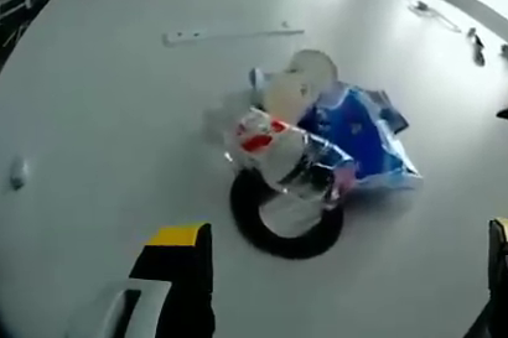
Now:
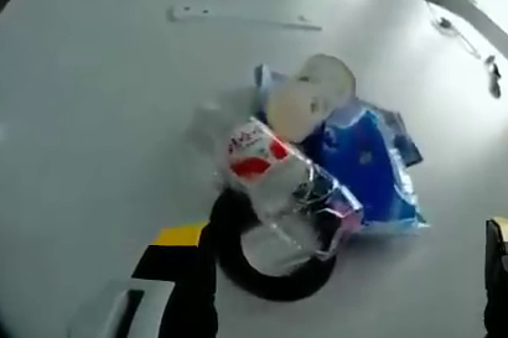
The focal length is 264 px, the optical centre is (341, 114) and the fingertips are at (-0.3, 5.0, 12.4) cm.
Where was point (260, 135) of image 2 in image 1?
[262, 119]
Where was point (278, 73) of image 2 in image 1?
[270, 74]
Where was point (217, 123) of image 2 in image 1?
[223, 118]
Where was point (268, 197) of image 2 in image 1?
[276, 167]
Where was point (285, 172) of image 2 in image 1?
[286, 143]
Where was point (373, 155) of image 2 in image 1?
[362, 125]
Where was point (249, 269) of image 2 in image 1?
[270, 234]
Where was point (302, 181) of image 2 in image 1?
[301, 147]
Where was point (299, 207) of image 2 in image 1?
[303, 172]
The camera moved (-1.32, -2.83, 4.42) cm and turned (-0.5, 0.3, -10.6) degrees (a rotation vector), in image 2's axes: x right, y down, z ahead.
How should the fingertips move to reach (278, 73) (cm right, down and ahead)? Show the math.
Match in image 1: (270, 74)
Lens distortion: too large to triangulate
Depth ≈ 32.9 cm
Right of the camera ≈ -8.2 cm
Down from the camera ≈ -5.2 cm
Offset = (right, down, depth) - fingertips = (-8.2, -5.2, 32.9) - (-0.3, 5.0, 12.4) = (-7.9, -10.2, 20.5) cm
Between the fingers? no
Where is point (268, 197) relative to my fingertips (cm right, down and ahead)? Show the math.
Match in image 1: (276, 167)
Lens distortion: too large to triangulate
Depth ≈ 17.7 cm
Right of the camera ≈ -5.3 cm
Down from the camera ≈ 5.9 cm
Offset = (right, down, depth) - fingertips = (-5.3, 5.9, 17.7) - (-0.3, 5.0, 12.4) = (-5.0, 0.9, 5.3) cm
Between the fingers? no
